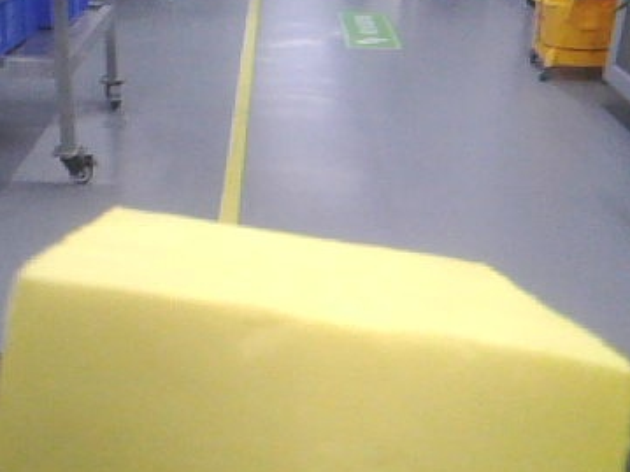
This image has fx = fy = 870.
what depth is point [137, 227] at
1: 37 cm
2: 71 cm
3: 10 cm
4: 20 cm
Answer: 3
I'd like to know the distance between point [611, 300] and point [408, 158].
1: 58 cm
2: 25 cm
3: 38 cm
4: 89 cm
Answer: 4
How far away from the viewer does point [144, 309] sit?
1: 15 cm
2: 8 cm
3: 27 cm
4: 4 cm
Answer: 2
